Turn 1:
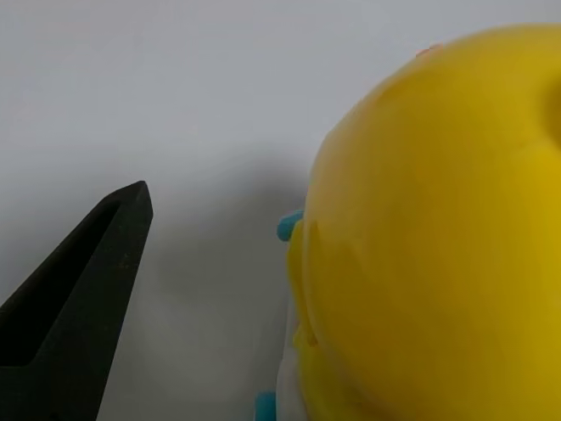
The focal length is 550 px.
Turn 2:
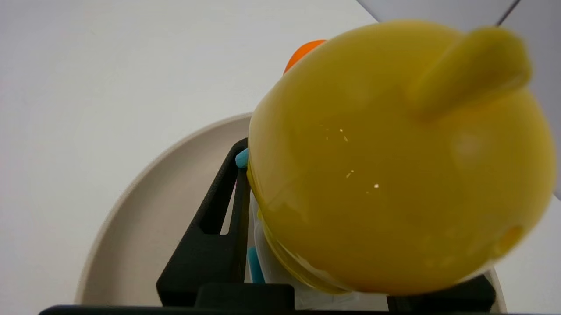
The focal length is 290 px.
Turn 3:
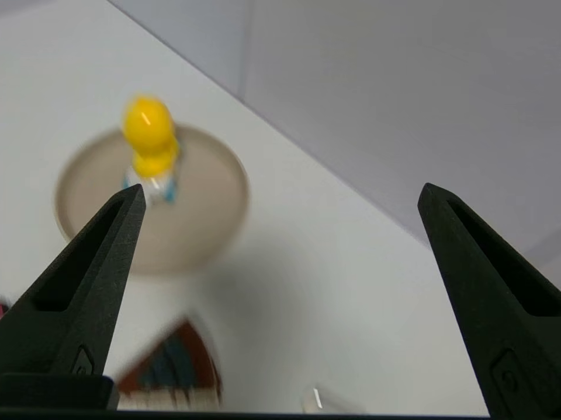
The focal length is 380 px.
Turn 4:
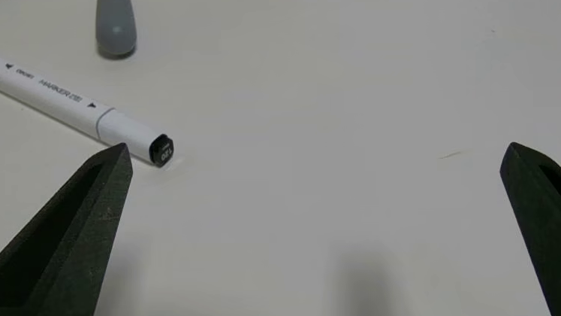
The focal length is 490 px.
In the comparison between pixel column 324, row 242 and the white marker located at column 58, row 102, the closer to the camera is pixel column 324, row 242.
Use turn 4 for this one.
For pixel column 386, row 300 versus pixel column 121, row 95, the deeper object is pixel column 121, row 95.
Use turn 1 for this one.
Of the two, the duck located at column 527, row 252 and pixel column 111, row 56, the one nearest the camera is the duck located at column 527, row 252.
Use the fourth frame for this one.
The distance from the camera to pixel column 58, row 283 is 8.3cm.
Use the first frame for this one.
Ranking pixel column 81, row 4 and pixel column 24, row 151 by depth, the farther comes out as pixel column 81, row 4.
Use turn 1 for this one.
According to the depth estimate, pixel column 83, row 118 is 18.3cm from the camera.
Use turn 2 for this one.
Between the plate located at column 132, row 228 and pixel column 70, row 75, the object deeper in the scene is pixel column 70, row 75.
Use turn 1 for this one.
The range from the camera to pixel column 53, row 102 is 18.5cm.
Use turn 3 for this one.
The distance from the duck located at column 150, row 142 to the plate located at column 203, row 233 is 11.6cm.
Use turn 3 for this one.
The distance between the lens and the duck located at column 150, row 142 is 40.2cm.
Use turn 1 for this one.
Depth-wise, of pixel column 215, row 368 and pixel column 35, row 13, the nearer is pixel column 215, row 368.
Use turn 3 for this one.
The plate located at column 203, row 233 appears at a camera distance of 43.3cm.
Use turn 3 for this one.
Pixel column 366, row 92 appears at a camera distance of 44.9cm.
